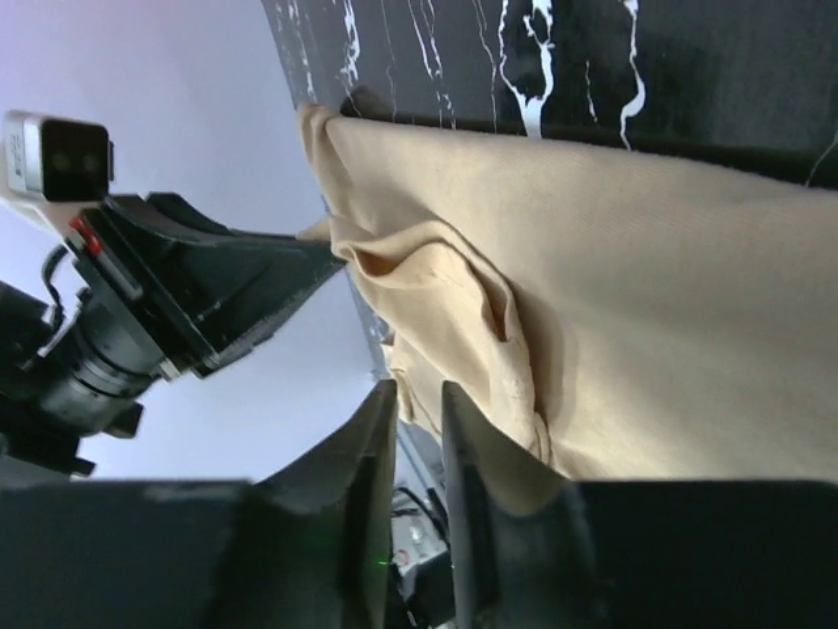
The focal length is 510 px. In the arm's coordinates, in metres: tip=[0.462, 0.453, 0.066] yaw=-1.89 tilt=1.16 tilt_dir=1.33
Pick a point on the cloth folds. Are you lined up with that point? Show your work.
Cloth folds: at (498, 315)
Going straight down, the gripper lands at: (546, 336)
Gap right in the image ≈ -0.021 m
Gap up in the image ≈ -0.012 m, ignoring height (the point only appears above the landing spot because of the viewpoint)
Image right, in the arm's axes = (cos(yaw), sin(yaw)) = (cos(-1.89), sin(-1.89)) = (-0.314, -0.949)
Image up, in the arm's axes = (-sin(yaw), cos(yaw)) = (0.949, -0.314)
Move = gap right · image right + gap up · image up = -0.021 · (-0.314, -0.949) + (-0.012) · (0.949, -0.314) = (-0.005, 0.024) m
Target = tip + move = (0.462, 0.453) + (-0.005, 0.024) = (0.457, 0.477) m
Distance to move = √((-0.005)² + 0.024²) = 0.025 m
Lined up (within 0.02 m)? 0.025 ≥ 0.02, so no
